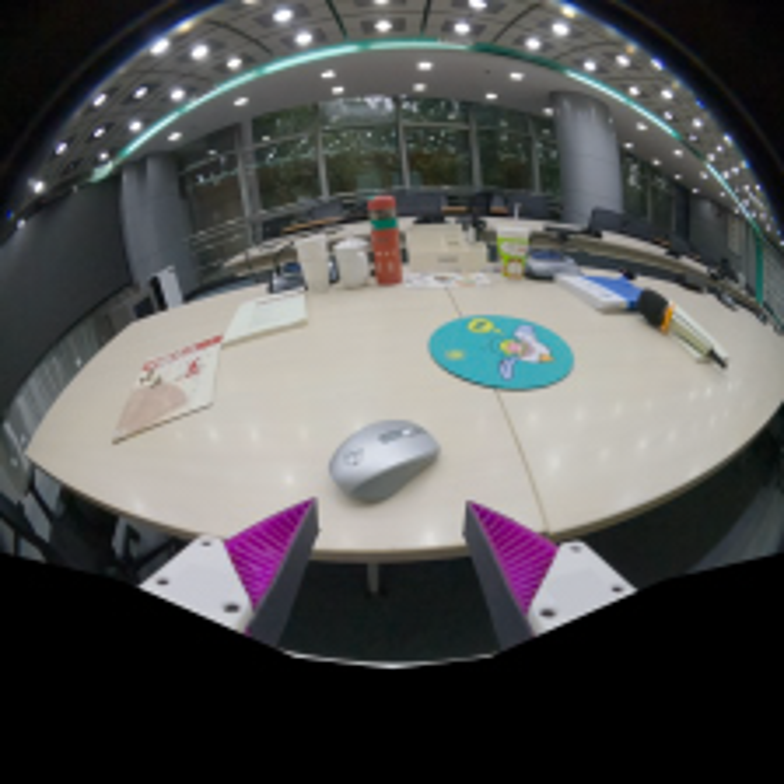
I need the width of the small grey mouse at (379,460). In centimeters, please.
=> 5.6cm
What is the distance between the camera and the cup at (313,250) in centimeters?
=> 66.1cm
